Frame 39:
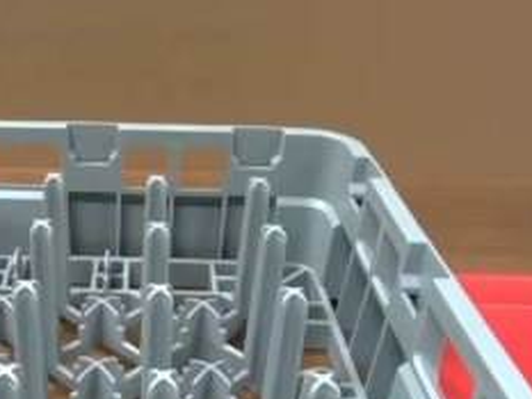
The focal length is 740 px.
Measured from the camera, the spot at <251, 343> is 0.374 metres away.
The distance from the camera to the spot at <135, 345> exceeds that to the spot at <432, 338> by 0.083 metres.
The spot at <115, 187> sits 0.428 metres from the camera.
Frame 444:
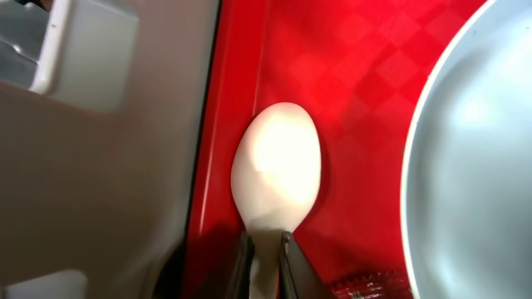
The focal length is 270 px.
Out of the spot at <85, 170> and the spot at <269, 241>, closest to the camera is the spot at <85, 170>.
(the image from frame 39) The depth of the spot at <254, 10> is 0.578 metres.
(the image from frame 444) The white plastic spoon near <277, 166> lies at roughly 0.096 metres from the camera.
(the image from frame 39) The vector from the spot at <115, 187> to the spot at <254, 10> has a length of 0.216 metres.
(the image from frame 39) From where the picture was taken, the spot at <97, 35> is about 0.565 metres away.
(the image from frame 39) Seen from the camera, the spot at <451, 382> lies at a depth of 0.400 metres.
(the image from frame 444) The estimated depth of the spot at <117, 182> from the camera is 0.071 metres.
